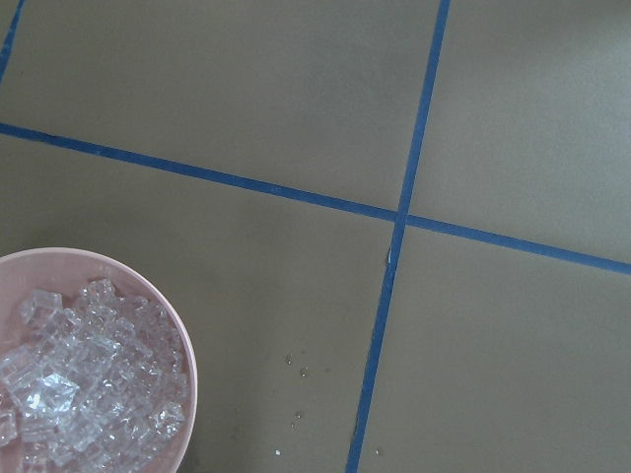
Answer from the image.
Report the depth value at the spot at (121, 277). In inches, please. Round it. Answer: 14 in
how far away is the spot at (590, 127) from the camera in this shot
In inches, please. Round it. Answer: 18 in
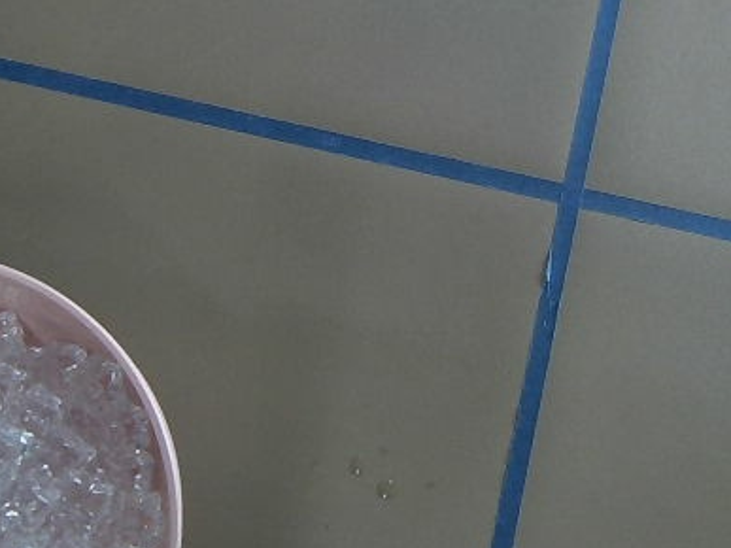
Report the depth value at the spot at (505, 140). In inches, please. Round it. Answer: 17 in
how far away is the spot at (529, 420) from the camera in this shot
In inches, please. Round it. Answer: 16 in
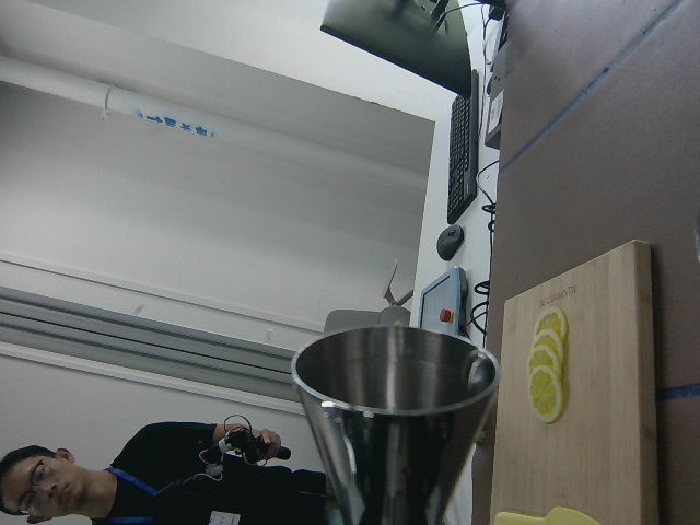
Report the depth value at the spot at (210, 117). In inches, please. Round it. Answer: 101 in
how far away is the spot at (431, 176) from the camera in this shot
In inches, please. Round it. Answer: 64 in
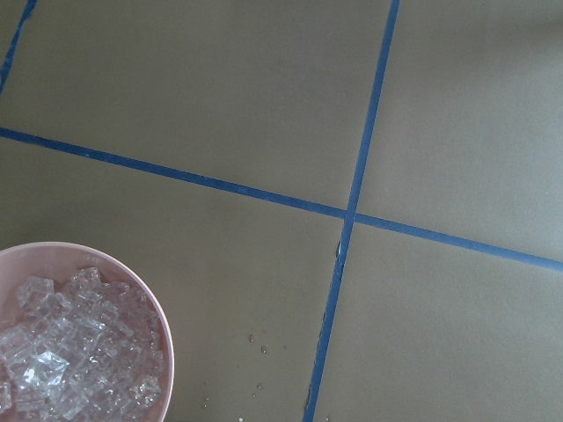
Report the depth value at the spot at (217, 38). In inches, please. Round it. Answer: 18 in
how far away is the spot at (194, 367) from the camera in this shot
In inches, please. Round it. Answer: 16 in
